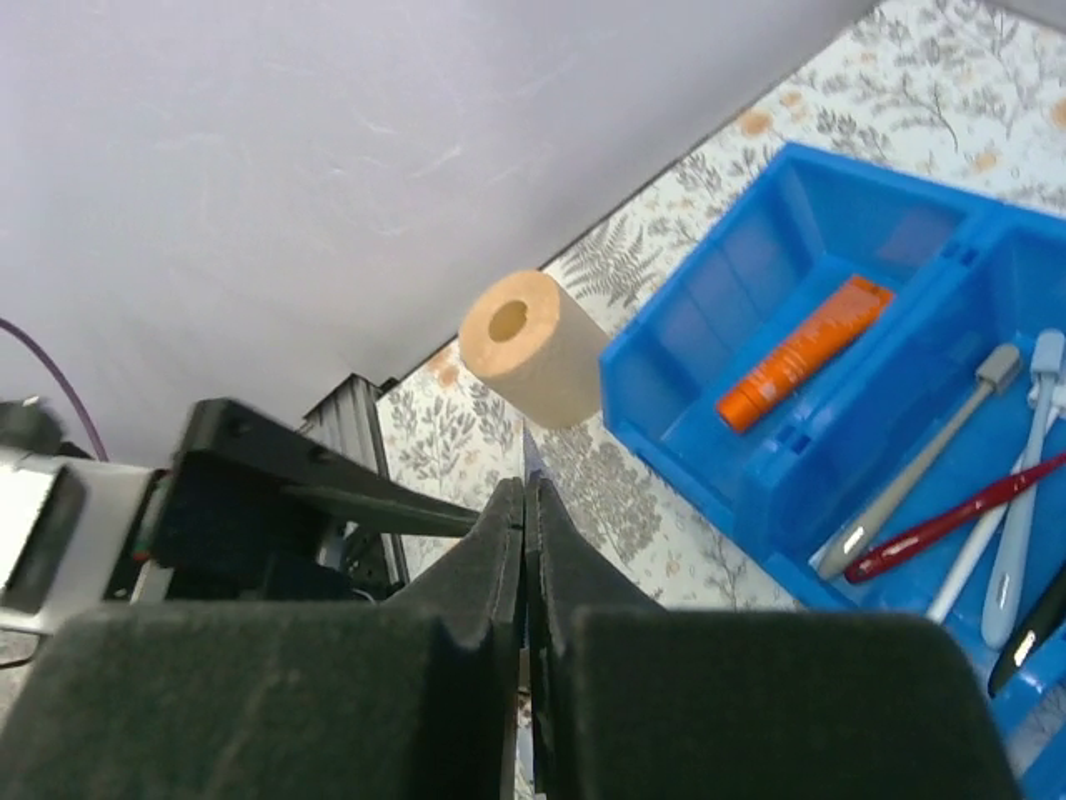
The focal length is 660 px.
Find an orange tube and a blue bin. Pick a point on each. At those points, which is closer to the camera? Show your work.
Orange tube: pixel (856, 304), depth ≈ 47.7 cm
Blue bin: pixel (971, 265), depth ≈ 34.7 cm
Depths: 34.7 < 47.7
Closer: blue bin
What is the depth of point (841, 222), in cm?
46.9
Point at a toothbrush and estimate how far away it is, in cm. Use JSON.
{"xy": [1008, 570], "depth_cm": 36.1}
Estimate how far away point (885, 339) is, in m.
0.356
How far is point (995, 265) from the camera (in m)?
0.356
